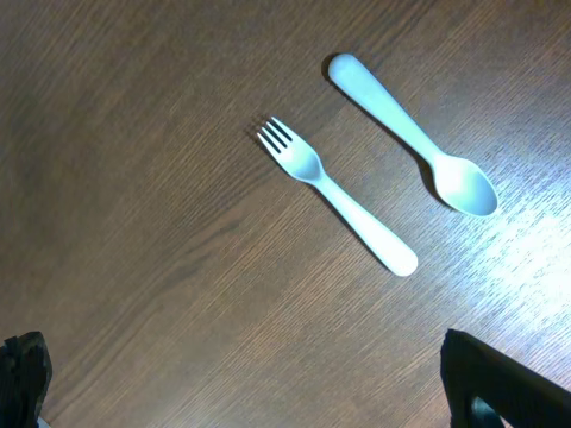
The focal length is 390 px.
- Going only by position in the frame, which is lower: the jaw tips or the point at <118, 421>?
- The point at <118, 421>
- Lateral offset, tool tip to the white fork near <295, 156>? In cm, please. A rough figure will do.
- Right 4 centimetres
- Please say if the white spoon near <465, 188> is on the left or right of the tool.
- Right
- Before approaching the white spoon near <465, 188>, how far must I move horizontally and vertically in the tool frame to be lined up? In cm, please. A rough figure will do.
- Right 17 centimetres and down 3 centimetres
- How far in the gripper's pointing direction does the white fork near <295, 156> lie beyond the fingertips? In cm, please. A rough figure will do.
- 21 centimetres
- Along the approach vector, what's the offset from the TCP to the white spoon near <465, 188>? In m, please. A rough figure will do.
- 0.19 metres
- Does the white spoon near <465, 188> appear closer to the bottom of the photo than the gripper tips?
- No
